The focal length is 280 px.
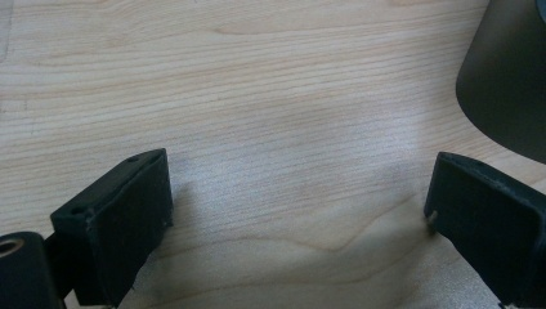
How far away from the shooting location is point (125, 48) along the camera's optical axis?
15.3 cm

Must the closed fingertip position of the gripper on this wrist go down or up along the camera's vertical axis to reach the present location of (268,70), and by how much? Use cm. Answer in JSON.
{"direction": "up", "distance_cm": 5.3}

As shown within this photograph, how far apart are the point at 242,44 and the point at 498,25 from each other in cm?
12.3

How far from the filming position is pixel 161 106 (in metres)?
0.14

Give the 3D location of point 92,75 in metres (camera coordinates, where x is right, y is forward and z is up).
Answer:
(-0.096, 0.147, 0.042)

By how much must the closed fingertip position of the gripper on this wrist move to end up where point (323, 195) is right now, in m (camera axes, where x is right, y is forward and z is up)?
(0.014, 0.018, -0.012)

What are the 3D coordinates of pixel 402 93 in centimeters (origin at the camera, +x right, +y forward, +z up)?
(7.0, 15.0, 3.3)

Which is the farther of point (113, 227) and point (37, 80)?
point (37, 80)

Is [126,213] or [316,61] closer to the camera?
[126,213]

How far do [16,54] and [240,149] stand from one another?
5.23 inches

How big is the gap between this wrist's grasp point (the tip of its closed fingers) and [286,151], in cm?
2.6

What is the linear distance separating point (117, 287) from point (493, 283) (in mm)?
99

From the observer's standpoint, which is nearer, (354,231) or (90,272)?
(90,272)

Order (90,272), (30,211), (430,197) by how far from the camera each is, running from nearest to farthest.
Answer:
(90,272), (430,197), (30,211)

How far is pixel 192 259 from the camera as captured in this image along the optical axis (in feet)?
0.40

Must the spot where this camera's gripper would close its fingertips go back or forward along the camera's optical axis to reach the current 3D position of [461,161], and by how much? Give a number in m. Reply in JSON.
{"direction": "back", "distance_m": 0.028}

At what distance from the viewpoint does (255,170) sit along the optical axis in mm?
134

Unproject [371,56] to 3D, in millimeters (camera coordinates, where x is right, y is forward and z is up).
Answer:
(55, 157, 56)

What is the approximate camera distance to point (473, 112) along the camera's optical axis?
145 mm

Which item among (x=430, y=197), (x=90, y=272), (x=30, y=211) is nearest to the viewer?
(x=90, y=272)

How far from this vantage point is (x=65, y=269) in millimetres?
63

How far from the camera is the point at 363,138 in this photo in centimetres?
14.1

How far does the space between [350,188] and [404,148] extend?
0.117 ft

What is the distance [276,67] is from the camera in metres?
0.15

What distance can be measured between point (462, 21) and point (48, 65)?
23.8cm

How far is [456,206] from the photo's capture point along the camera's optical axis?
0.09 metres
